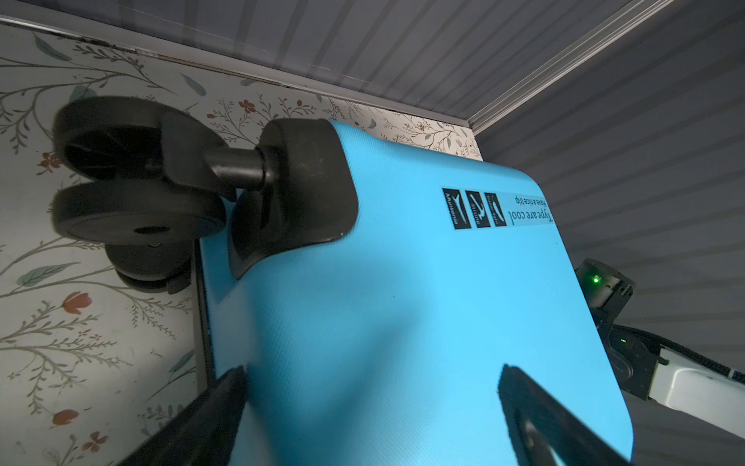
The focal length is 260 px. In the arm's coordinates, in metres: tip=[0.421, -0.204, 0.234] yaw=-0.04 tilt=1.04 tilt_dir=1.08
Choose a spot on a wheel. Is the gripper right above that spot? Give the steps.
Wheel: pixel (107, 130)
Where the gripper would land: (370, 384)
Error right in the image ≈ -0.093 m
Error up in the image ≈ 0.071 m
Image right, in the arm's axes = (cos(yaw), sin(yaw)) = (cos(-0.04), sin(-0.04)) = (0.999, -0.040)
Image up, in the arm's axes = (-sin(yaw), cos(yaw)) = (0.040, 0.999)
Move = error right × image right + error up × image up = -0.093 × (0.999, -0.040) + 0.071 × (0.040, 0.999) = (-0.090, 0.075) m
New position = tip + move = (0.421, -0.204) + (-0.090, 0.075) = (0.331, -0.129) m
Distance to move = √((-0.090)² + 0.075²) = 0.117 m
Lined up (within 0.02 m)? 0.117 ≥ 0.02, so no
